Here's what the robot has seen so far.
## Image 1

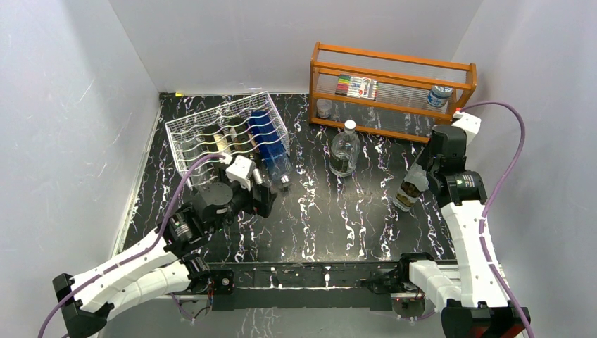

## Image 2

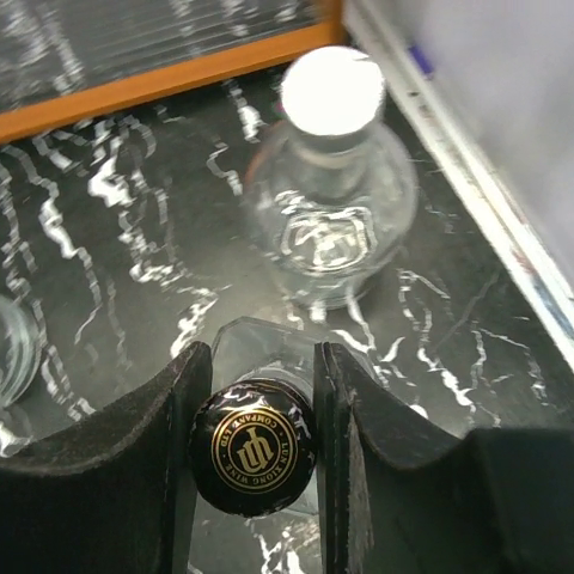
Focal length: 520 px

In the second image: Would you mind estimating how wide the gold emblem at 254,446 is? about 0.018 m
